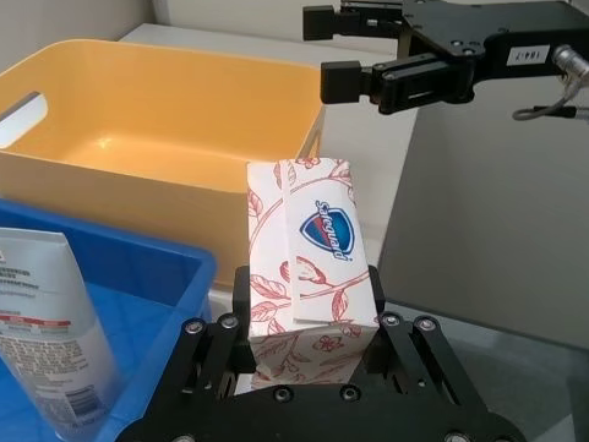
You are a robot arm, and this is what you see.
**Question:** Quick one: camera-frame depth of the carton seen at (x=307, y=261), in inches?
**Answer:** 5.8 inches.

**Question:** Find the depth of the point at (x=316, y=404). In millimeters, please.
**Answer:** 115 millimeters.

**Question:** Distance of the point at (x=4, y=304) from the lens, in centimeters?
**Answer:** 21.8 centimeters.

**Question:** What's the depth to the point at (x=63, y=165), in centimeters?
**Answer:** 32.0 centimeters.

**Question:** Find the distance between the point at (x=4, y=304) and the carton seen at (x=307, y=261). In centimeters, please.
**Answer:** 15.7 centimeters.

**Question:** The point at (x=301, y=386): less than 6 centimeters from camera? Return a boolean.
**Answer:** False

